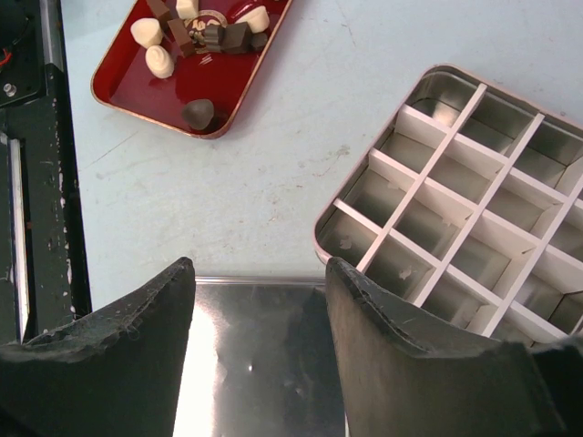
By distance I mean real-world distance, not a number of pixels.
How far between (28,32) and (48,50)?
34mm

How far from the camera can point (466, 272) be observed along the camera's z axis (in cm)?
33.2

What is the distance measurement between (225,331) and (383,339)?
0.281 meters

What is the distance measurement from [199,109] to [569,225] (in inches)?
13.05

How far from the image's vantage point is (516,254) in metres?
0.312

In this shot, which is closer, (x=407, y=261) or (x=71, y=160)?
(x=407, y=261)

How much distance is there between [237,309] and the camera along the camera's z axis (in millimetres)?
343

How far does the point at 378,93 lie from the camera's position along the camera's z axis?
0.380m

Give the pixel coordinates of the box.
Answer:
(500,209)

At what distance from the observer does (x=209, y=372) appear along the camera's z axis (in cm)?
33.2

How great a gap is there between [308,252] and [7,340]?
30.0 cm

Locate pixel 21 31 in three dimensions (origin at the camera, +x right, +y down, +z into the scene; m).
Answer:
(-0.315, -0.219, 0.430)

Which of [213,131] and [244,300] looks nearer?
[244,300]

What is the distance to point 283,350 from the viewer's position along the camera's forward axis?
1.085 feet

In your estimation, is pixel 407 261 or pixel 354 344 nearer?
pixel 354 344

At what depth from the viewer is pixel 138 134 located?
399 mm

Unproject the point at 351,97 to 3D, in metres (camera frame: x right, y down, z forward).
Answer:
(0.056, -0.116, 0.382)

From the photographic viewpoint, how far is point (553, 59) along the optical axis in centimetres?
36.9
